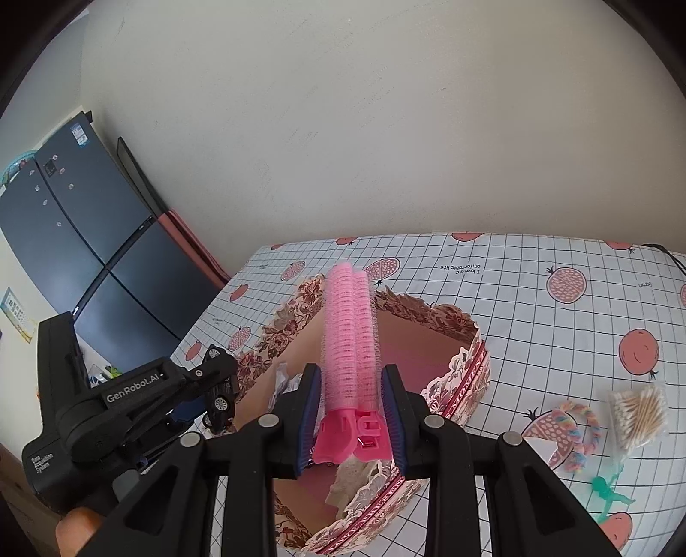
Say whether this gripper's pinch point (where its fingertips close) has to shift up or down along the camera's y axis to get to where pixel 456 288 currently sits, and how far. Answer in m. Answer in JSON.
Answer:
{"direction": "up", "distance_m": 0.053}

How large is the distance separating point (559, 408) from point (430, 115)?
46.8 centimetres

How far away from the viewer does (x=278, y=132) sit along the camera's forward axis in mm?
529

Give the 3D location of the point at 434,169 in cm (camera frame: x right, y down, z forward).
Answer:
(16.3, -24.6, 43.6)

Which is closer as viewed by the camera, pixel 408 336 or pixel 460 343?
pixel 460 343

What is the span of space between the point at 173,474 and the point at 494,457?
0.095 m

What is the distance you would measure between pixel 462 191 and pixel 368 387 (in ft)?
1.506

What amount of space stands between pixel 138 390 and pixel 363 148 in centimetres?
53.8

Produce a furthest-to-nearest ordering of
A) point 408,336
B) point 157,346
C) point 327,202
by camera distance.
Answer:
point 157,346 > point 327,202 > point 408,336

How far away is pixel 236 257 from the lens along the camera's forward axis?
3.856 feet

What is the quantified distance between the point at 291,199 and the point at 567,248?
0.677 meters

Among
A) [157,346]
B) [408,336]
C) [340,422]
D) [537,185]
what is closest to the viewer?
[340,422]

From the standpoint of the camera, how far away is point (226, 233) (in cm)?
105.0

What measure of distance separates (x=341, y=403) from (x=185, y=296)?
1402 mm

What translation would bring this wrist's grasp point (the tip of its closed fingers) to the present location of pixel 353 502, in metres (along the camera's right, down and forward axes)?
(0.002, 0.097, 0.004)

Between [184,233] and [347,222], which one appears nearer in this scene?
[347,222]

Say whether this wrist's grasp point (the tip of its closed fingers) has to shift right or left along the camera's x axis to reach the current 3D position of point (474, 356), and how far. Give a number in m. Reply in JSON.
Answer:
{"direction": "right", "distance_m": 0.103}

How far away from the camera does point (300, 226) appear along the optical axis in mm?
774

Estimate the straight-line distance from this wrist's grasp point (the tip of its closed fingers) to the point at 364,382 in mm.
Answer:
17

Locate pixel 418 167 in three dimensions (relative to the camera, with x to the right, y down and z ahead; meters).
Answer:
(0.136, -0.255, 0.449)

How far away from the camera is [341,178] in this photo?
564 millimetres

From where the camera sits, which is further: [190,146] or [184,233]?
[184,233]

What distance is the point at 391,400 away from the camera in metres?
0.093

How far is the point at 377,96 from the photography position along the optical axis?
0.367 metres

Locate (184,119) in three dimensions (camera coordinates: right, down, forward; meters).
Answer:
(-0.562, -0.613, 0.604)

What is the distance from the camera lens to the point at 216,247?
1.214 meters

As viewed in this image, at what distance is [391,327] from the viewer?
1.053 feet
